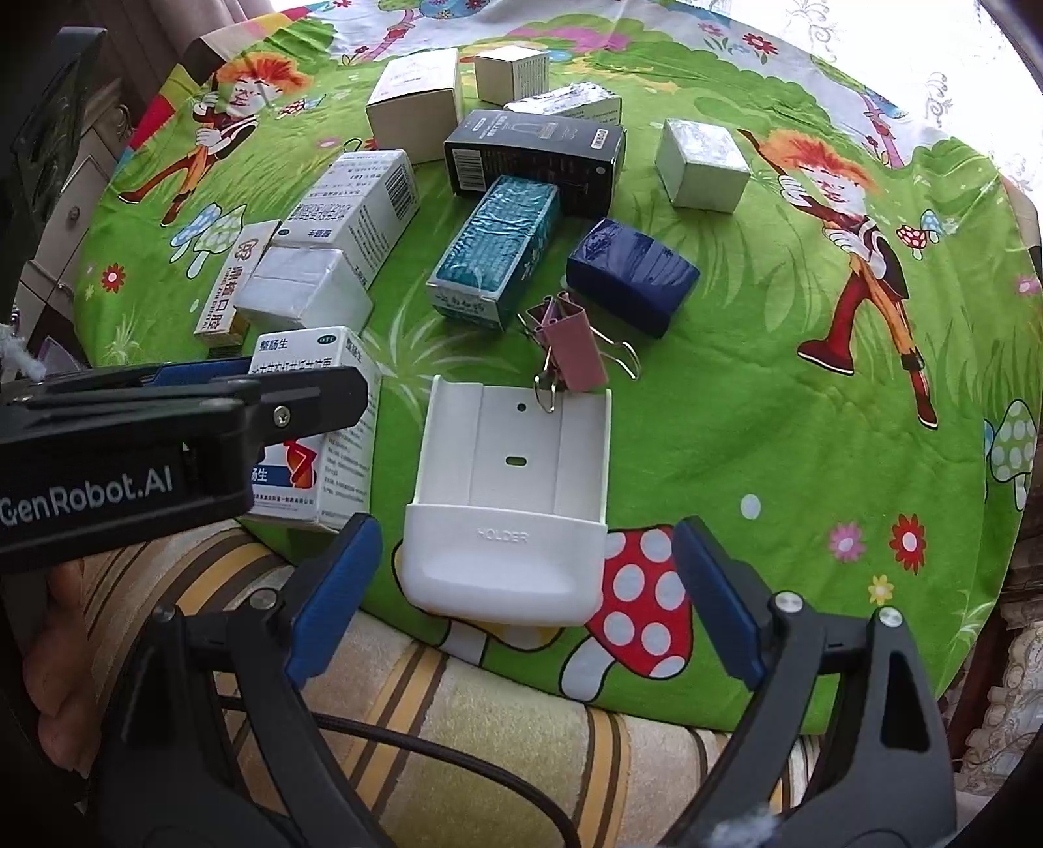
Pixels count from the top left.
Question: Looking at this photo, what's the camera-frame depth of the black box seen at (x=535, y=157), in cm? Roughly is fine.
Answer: 16

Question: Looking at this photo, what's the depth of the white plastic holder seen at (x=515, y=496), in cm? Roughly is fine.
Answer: 14

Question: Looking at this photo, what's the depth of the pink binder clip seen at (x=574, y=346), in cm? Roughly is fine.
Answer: 14

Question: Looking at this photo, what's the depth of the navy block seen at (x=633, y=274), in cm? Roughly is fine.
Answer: 15

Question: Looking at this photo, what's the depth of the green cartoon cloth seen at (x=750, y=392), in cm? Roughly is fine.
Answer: 15

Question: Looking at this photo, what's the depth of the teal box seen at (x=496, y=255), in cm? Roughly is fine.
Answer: 15

